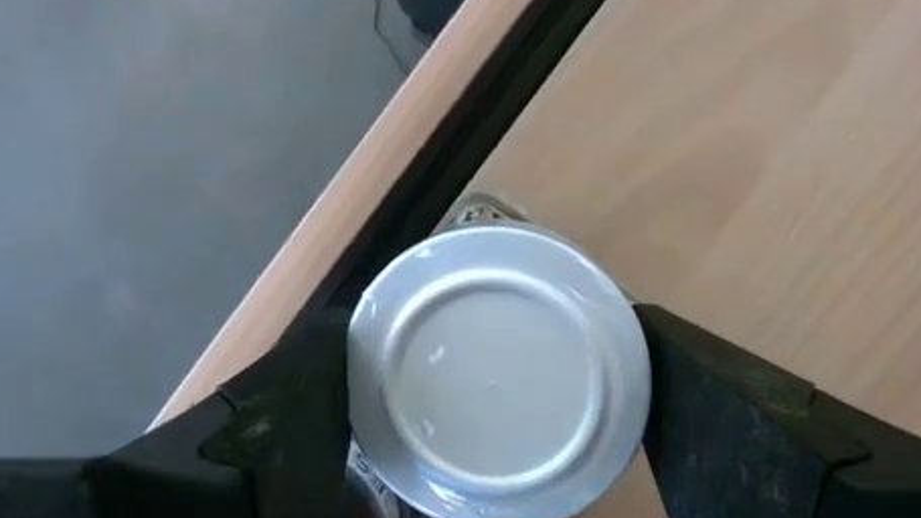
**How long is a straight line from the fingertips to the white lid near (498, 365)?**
around 2.0 centimeters

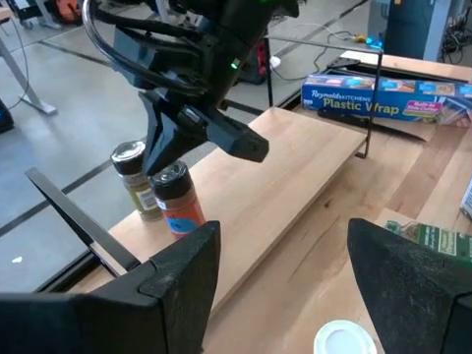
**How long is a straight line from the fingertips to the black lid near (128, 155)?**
around 30.9 centimeters

